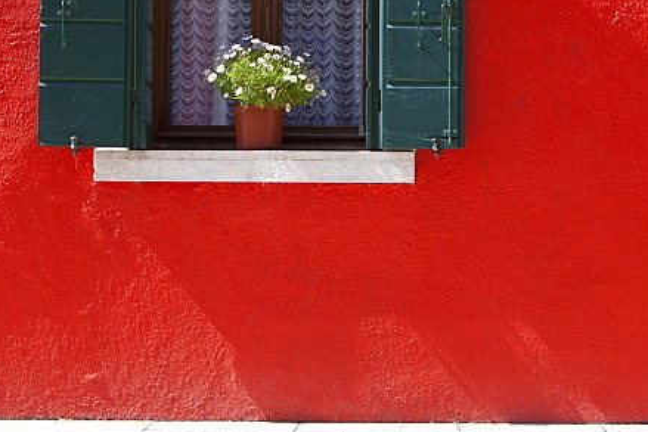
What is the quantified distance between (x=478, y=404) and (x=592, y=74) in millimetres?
1551

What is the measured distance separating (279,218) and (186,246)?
427mm

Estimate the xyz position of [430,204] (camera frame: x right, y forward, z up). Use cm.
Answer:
(47, 579, 5)

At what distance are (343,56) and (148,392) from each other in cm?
176

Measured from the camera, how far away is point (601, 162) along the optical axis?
5.72m

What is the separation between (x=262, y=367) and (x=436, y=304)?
82 centimetres

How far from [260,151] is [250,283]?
59 cm

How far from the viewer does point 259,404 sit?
5924 mm

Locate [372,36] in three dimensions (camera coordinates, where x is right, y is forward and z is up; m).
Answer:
(0.22, 5.90, 0.81)

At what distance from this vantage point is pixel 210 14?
245 inches

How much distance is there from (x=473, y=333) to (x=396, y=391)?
0.42 m

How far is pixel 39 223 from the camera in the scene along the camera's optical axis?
19.6 feet

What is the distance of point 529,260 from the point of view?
5.76 m

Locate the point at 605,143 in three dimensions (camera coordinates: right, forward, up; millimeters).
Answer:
(1245, 5714, 317)

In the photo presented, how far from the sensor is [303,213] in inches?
230

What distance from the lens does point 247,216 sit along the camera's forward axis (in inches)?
231

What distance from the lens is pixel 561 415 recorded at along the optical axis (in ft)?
19.0

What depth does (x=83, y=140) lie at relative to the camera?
5779 mm
